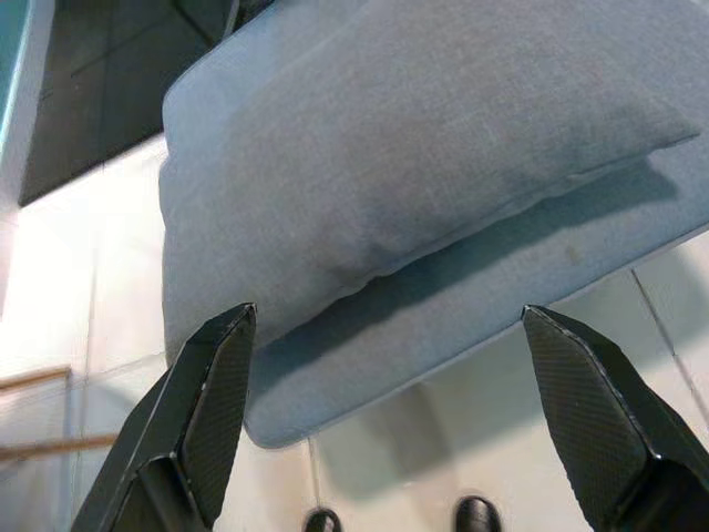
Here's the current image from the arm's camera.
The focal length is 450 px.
- How far is pixel [337, 515] located from pixel [527, 181], in m? A rough figure will do.
- 0.64 meters
- How far is pixel [196, 374] located from pixel [424, 244], in m? A rough figure will do.
- 0.24 meters
- How far is pixel [170, 344] located from pixel [239, 160], in m? A rough figure will do.
- 0.15 meters
- What's the depth to pixel [424, 244], in m? A rough figure will do.
- 0.31 meters
